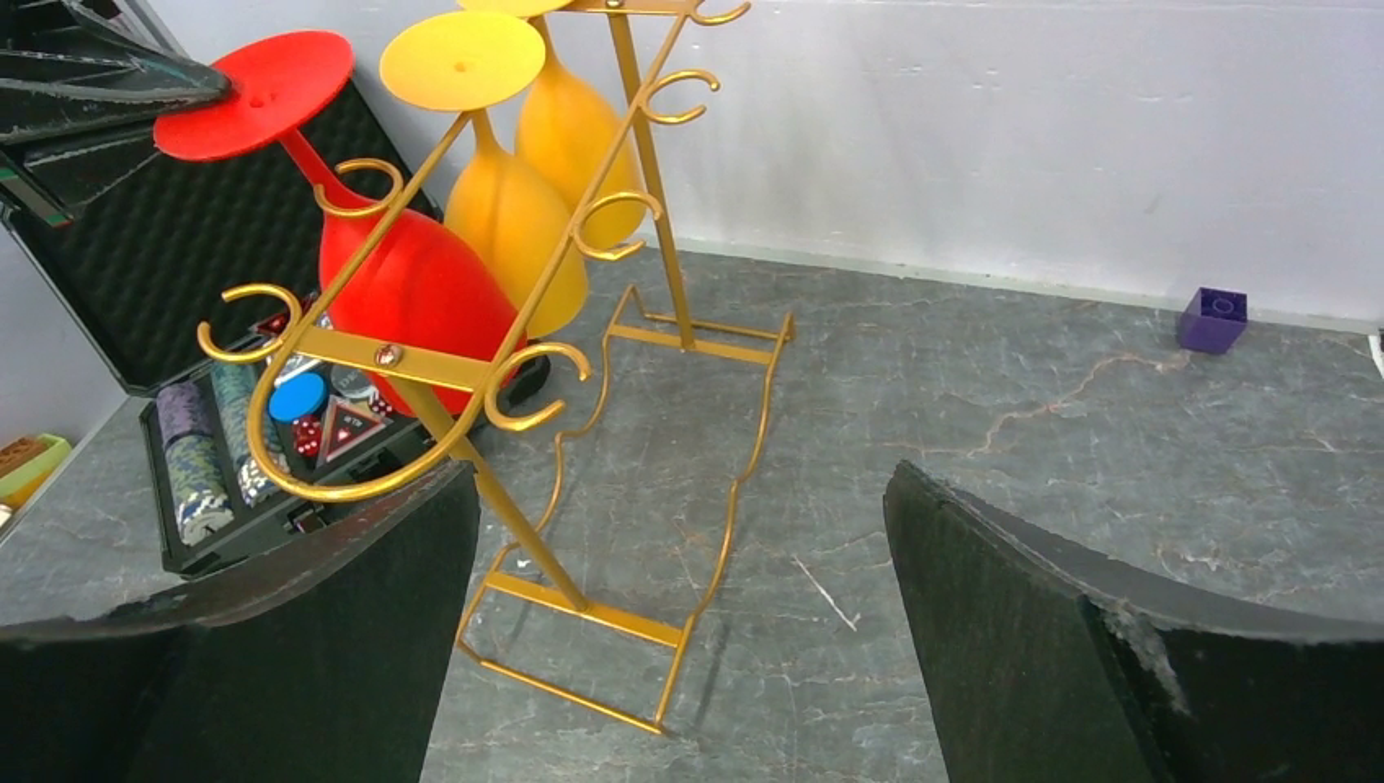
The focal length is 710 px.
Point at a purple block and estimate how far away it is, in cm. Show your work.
Pixel: (1213, 322)
Endpoints: (1208, 353), (1217, 291)
Apparent size = sqrt((1217 - 1208)**2 + (353 - 291)**2) = 63 px
True size ~ 4.9 cm
Depth = focal length * true size / apparent size = 710 * 4.9 / 63 = 55.2 cm
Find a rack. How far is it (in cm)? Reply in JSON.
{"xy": [415, 367], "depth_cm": 23.5}
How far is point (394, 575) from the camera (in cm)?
10.5
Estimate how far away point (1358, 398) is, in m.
0.525
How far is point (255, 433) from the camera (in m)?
0.224
